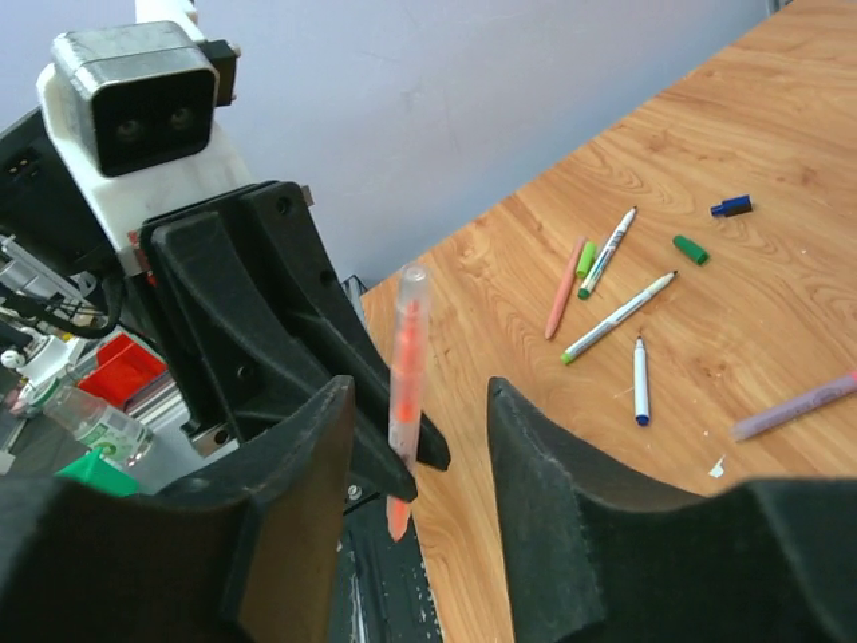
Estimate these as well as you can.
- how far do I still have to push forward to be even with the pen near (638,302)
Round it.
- 24 centimetres
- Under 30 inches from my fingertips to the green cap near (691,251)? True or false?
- true
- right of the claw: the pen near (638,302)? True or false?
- true
